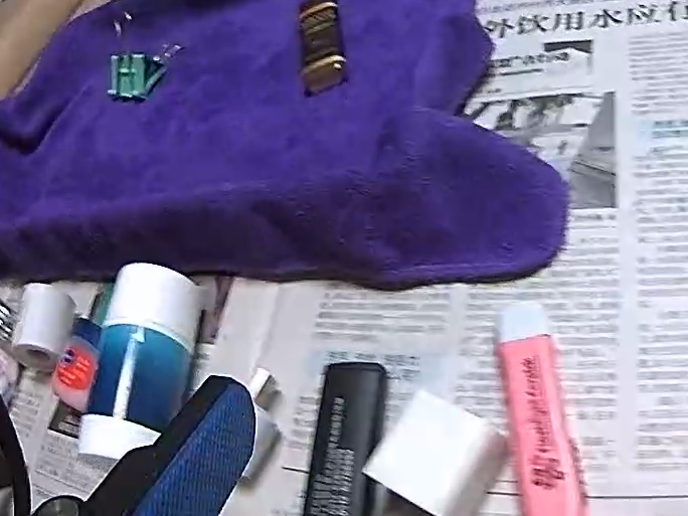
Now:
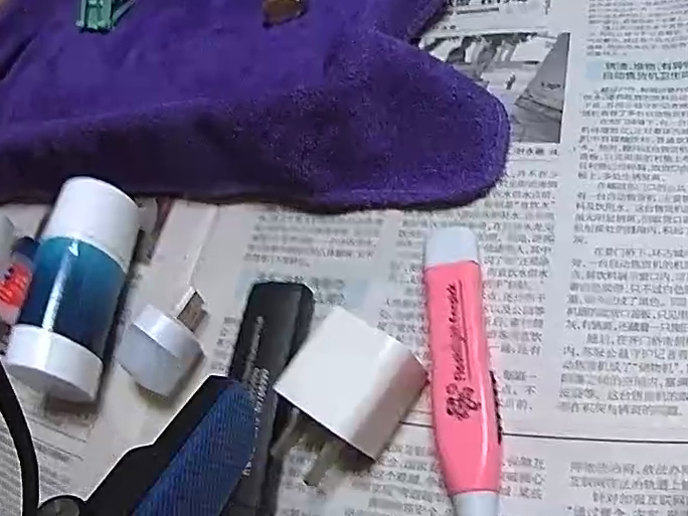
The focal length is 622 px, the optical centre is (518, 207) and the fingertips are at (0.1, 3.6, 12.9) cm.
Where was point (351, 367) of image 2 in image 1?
[438, 448]
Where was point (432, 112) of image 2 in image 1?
[489, 186]
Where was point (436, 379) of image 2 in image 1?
[520, 452]
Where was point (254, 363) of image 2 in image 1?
[338, 444]
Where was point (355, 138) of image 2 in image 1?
[416, 215]
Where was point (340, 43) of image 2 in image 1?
[394, 121]
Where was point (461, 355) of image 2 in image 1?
[542, 428]
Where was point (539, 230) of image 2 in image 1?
[605, 298]
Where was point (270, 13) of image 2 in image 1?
[310, 81]
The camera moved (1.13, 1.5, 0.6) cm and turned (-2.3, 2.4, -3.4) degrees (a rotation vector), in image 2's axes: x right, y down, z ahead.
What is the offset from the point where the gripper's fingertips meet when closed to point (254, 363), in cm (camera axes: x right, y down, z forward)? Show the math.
In image 1: (338, 444)
Lens distortion: too large to triangulate
Estimated depth ≈ 16.3 cm
Right of the camera ≈ -7.5 cm
Down from the camera ≈ 4.5 cm
From the fingertips = (right, down, depth) − fingertips = (-7.5, 4.5, 16.3) − (0.1, 3.6, 12.9) = (-7.6, 0.9, 3.4) cm
Is that point where the fingertips would close? no
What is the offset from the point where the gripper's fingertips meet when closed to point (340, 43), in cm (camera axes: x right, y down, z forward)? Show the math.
In image 1: (394, 121)
Lens distortion: too large to triangulate
Estimated depth ≈ 19.4 cm
Right of the camera ≈ -5.9 cm
Down from the camera ≈ -5.4 cm
From the fingertips = (right, down, depth) − fingertips = (-5.9, -5.4, 19.4) − (0.1, 3.6, 12.9) = (-6.0, -9.0, 6.5) cm
Is that point where the fingertips would close? no
